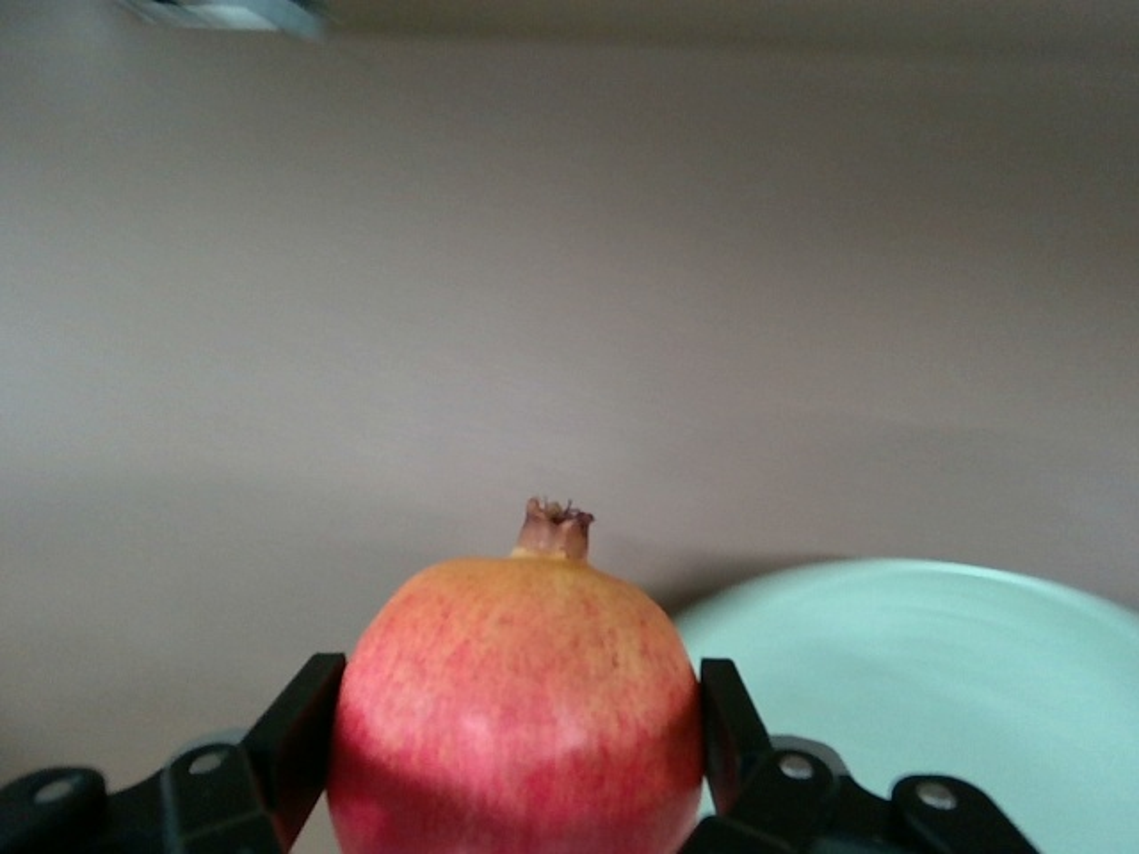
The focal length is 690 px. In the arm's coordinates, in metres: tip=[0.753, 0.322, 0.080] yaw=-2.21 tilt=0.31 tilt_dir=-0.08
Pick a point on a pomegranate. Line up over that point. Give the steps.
Pomegranate: pixel (516, 703)
Where the gripper would land: (528, 680)
Error right in the image ≈ 0.010 m
Error up in the image ≈ 0.008 m, after correcting for the viewing angle (in raw pixels, the point is below the landing spot)
Image right, in the arm's axes = (cos(yaw), sin(yaw)) = (cos(-2.21), sin(-2.21)) = (-0.597, -0.803)
Image up, in the arm's axes = (-sin(yaw), cos(yaw)) = (0.803, -0.597)
Move = error right × image right + error up × image up = 0.010 × (-0.597, -0.803) + 0.008 × (0.803, -0.597) = (0.000, -0.013) m
Target = tip + move = (0.753, 0.322) + (0.000, -0.013) = (0.753, 0.309) m
Length of the move = √(0.000² + (-0.013)²) = 0.013 m
Lined up before moving (within 0.02 m)? 0.013 < 0.02, so yes
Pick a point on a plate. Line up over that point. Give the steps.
Plate: pixel (926, 676)
Where the gripper would land: (528, 680)
Error right in the image ≈ 0.113 m
Error up in the image ≈ -0.013 m
Image right, in the arm's axes = (cos(yaw), sin(yaw)) = (cos(-2.21), sin(-2.21)) = (-0.597, -0.803)
Image up, in the arm's axes = (-sin(yaw), cos(yaw)) = (0.803, -0.597)
Move = error right × image right + error up × image up = 0.113 × (-0.597, -0.803) + (-0.013) × (0.803, -0.597) = (-0.078, -0.083) m
Target = tip + move = (0.753, 0.322) + (-0.078, -0.083) = (0.675, 0.239) m
Length of the move = √((-0.078)² + (-0.083)²) = 0.114 m
Lined up before moving (within 0.02 m)? 0.114 ≥ 0.02, so no
